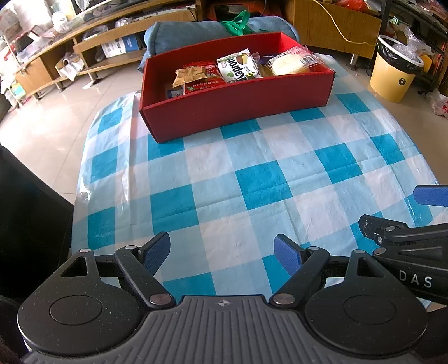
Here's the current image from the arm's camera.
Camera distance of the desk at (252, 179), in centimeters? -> Looks like 25.1 cm.
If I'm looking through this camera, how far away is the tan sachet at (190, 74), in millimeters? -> 267 mm, roughly.
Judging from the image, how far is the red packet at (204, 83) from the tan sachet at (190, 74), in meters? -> Roughly 0.026 m in a straight line.
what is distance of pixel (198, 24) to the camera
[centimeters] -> Somewhere near 37.7 cm.
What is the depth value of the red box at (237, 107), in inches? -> Maybe 10.7 in.
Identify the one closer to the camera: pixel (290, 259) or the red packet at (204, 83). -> Looks like pixel (290, 259).
